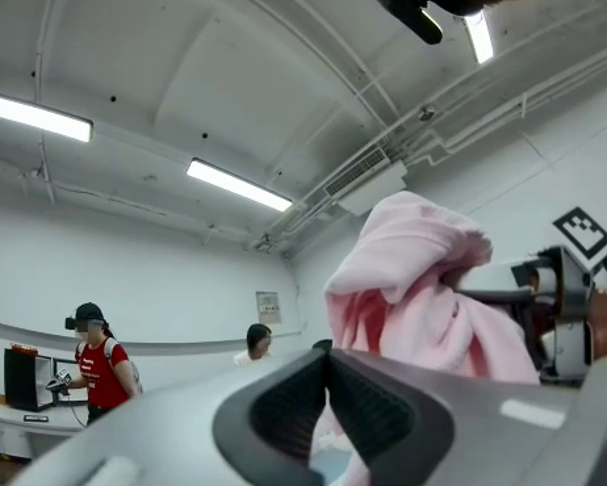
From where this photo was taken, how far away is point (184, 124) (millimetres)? 1806 mm
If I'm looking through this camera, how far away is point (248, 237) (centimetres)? 331.9 cm
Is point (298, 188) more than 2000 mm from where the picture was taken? yes
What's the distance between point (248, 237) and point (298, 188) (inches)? 45.9 in
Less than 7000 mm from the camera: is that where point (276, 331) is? yes
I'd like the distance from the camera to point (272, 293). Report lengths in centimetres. 344.3 cm
